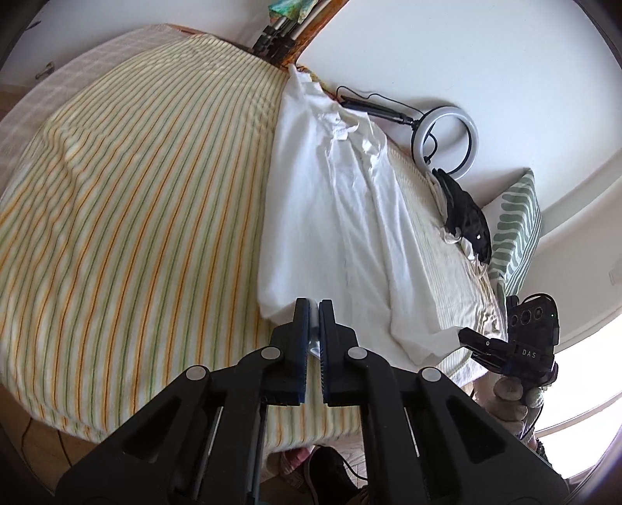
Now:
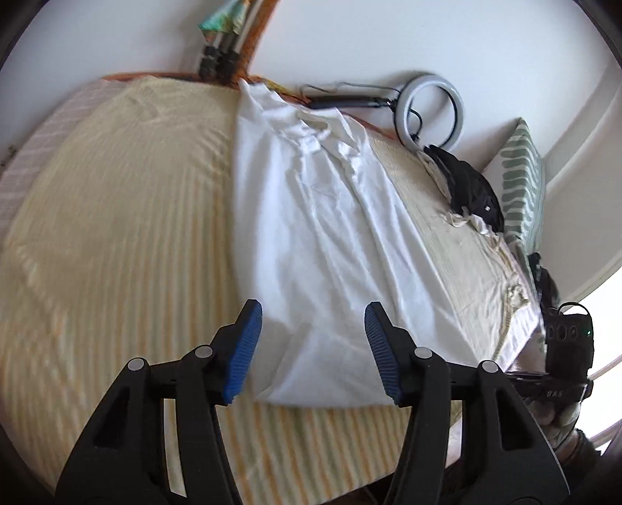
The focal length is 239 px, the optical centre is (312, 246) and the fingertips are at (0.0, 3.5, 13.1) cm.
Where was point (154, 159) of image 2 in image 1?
[209, 100]
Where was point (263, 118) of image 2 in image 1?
[305, 99]
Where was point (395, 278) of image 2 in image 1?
[390, 255]
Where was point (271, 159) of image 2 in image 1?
[308, 132]
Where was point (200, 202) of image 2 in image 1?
[245, 145]
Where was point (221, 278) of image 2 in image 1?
[251, 206]
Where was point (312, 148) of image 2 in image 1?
[341, 136]
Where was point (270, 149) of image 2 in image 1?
[308, 125]
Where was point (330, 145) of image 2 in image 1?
[355, 138]
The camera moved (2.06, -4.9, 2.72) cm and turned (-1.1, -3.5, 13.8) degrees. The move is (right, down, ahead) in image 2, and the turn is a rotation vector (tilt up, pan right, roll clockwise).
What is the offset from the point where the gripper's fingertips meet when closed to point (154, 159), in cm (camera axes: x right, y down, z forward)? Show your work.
Same point in image 1: (209, 100)
Lens distortion: too large to triangulate
Depth by eye ~ 18.8 cm
Right of the camera ~ -15.7 cm
Down from the camera ~ -8.7 cm
From the fingertips = (right, down, depth) - fingertips = (-15.7, -8.7, 18.8) - (0.0, 3.5, 13.1) = (-15.7, -12.2, 5.7) cm
Would closing now pinch that exact spot? no
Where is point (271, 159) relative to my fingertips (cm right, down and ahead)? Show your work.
Same point in image 1: (308, 132)
Lens distortion: too large to triangulate
Depth by eye ~ 24.4 cm
Right of the camera ~ -4.4 cm
Down from the camera ~ -9.5 cm
From the fingertips = (right, down, depth) - fingertips = (-4.4, -9.5, 24.4) - (0.0, 3.5, 13.1) = (-4.4, -13.0, 11.3) cm
Would closing now pinch that exact spot? no
